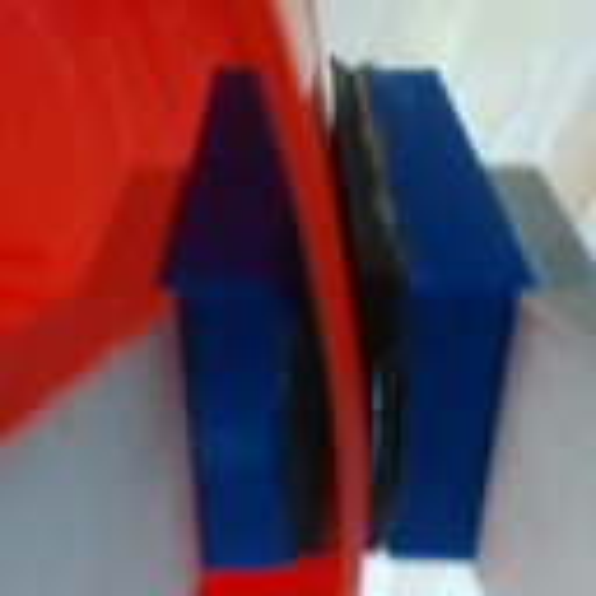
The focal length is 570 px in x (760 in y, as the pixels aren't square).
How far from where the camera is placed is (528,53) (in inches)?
11.41

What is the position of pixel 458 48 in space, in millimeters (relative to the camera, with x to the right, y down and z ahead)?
(78, -90, 282)

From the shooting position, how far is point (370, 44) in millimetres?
274

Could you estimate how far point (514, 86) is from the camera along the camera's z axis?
292 mm

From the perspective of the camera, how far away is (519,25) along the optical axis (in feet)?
0.94

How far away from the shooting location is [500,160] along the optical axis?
0.30 metres

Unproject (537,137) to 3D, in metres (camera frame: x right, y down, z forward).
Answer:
(0.124, -0.062, 0.301)

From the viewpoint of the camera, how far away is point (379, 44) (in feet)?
0.90

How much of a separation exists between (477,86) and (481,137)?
0.02 meters

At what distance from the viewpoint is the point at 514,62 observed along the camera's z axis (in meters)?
0.29

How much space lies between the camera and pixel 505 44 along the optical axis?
11.27 inches

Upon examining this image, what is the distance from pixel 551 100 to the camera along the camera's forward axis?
298 millimetres

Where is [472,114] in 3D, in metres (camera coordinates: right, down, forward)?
(0.087, -0.069, 0.291)
